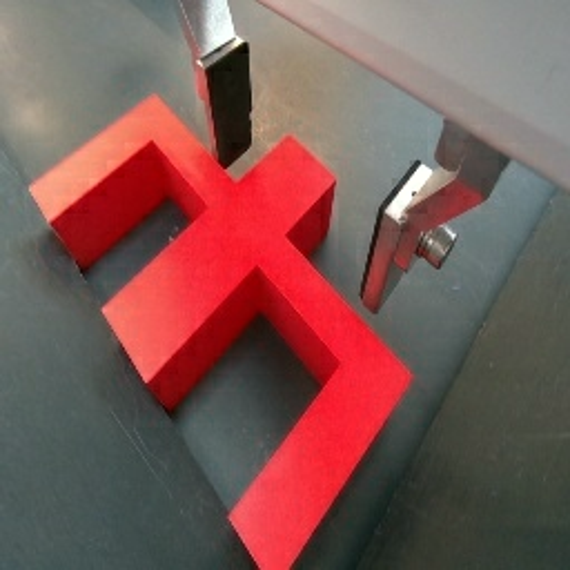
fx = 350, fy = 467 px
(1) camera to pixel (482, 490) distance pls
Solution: 4.2 in
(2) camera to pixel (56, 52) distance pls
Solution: 9.4 in
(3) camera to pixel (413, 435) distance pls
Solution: 5.5 in
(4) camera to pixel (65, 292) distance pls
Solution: 5.8 in
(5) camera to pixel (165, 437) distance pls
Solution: 5.0 in
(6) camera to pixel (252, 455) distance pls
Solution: 5.4 in
